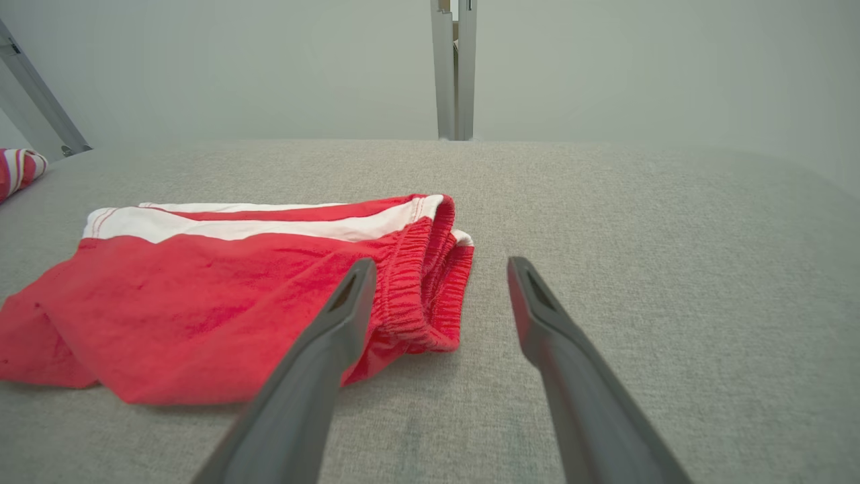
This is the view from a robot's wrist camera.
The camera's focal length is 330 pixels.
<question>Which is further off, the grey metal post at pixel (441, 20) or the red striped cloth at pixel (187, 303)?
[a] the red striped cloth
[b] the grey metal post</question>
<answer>[b] the grey metal post</answer>
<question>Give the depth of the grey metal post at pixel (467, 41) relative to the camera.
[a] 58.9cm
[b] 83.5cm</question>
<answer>[a] 58.9cm</answer>
